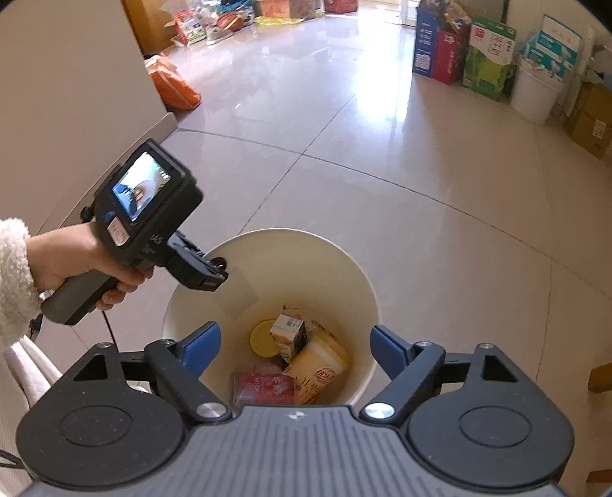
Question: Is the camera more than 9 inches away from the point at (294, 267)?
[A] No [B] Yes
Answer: [B]

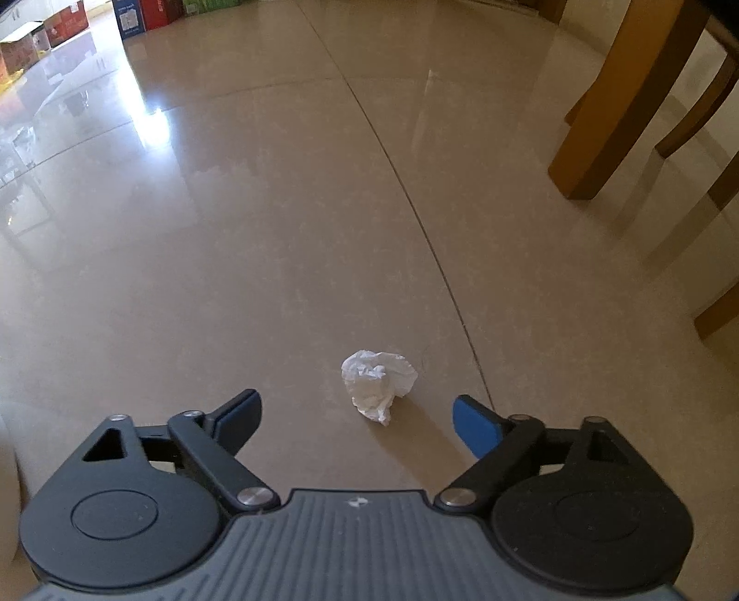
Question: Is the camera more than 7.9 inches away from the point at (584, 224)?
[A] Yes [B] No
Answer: [A]

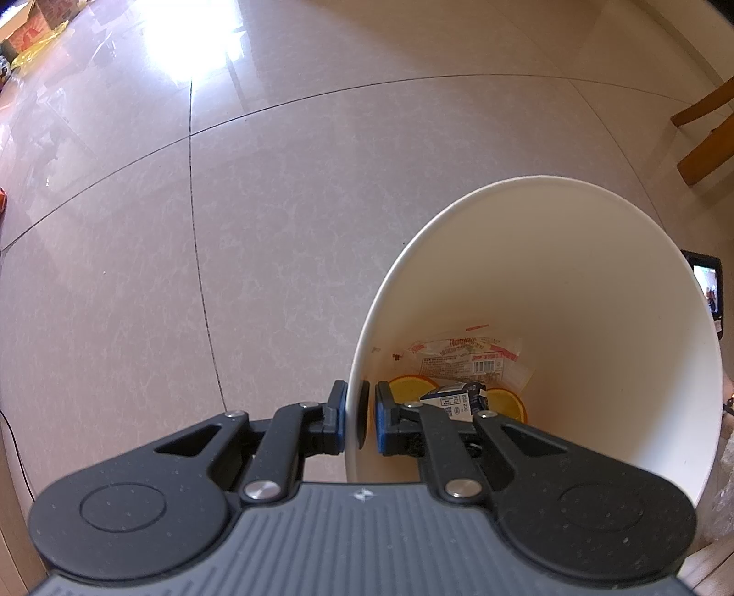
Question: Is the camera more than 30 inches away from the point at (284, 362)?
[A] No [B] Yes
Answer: [A]

